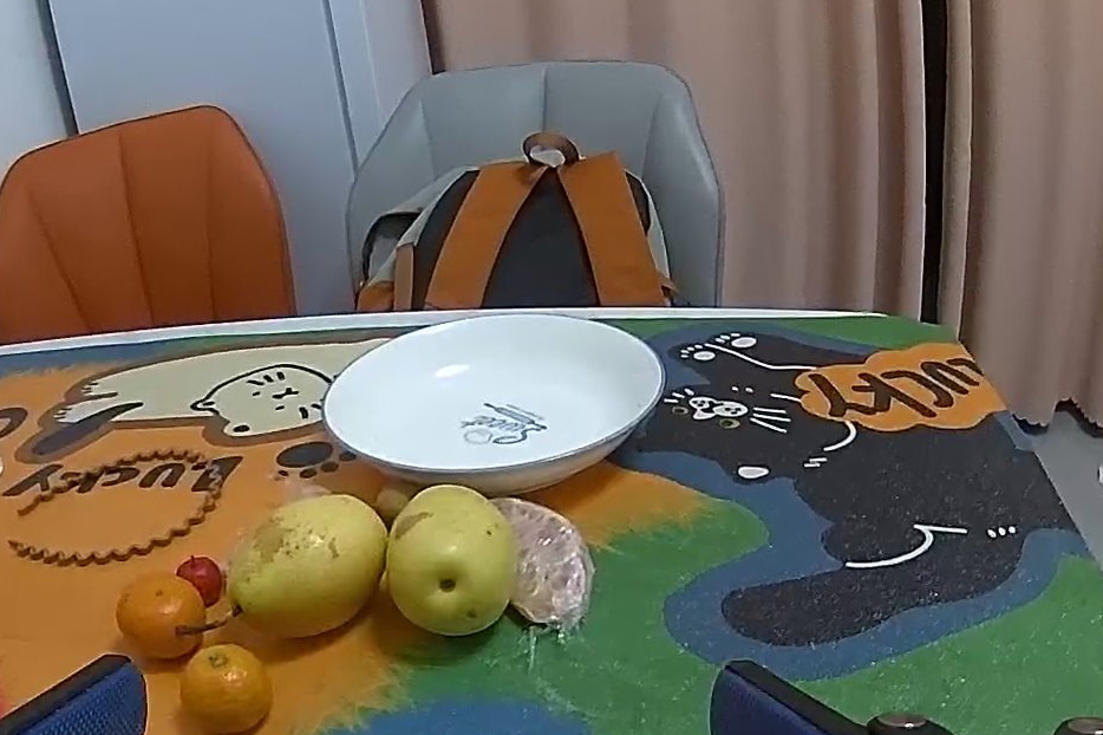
**The yellow apple at <448, 550>: how wide? Report lengths in centimeters. Roughly is fine.**
The width of the yellow apple at <448, 550> is 6 centimetres.

**Please tell me the depth of the backpack at <501, 235> as seen from the camera. Report lengths in centimeters. Roughly is fine.**
Looking through the camera, the backpack at <501, 235> is about 96 centimetres away.

**The yellow apple at <448, 550> or the red cherry-like fruit at <198, 571>, which one's closer?**
Comparing the red cherry-like fruit at <198, 571> with the yellow apple at <448, 550>, the nearer to the camera is the yellow apple.

